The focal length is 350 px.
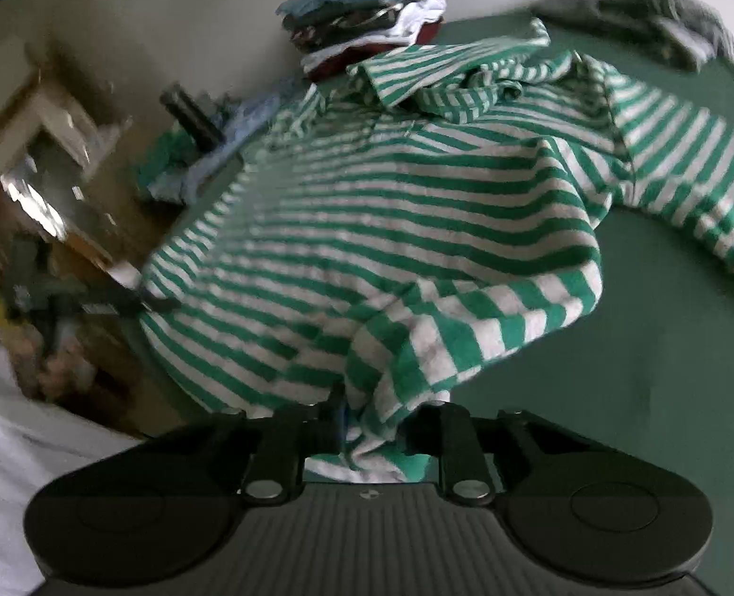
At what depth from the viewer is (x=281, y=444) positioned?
0.075 meters

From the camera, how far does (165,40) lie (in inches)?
36.45

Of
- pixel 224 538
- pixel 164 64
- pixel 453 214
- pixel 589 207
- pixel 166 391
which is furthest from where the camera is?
pixel 164 64

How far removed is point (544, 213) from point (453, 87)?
7.52 inches

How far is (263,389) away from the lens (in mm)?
234

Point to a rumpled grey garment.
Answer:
(677, 27)

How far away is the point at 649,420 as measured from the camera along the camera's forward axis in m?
0.115

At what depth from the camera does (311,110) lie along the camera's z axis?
0.479 m

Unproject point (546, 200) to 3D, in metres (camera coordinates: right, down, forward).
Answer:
(0.110, -0.060, 0.192)

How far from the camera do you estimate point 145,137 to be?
1187 millimetres

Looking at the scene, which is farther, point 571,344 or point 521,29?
point 521,29

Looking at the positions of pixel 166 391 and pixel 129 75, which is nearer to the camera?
pixel 166 391

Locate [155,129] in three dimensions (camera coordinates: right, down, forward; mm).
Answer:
(-925, -739, 1214)

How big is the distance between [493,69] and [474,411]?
31.4 cm

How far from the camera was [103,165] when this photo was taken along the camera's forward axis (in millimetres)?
1088

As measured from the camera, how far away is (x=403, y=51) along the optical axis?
0.355 meters

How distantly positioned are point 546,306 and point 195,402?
272mm

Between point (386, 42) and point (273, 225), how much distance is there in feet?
1.304
